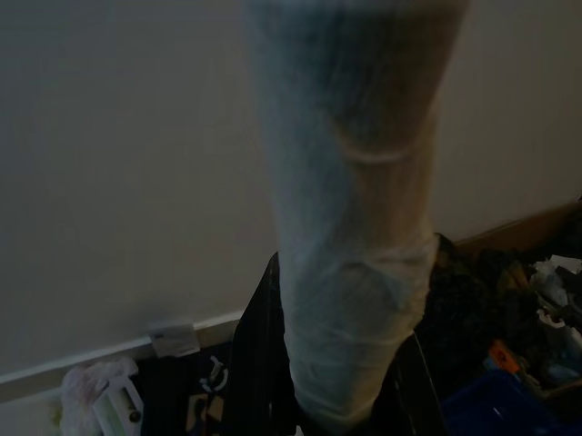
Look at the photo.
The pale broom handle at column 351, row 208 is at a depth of 5 cm.
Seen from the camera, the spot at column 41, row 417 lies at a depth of 71 cm.
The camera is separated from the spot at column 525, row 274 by 57 cm.
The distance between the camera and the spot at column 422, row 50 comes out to 4 cm.
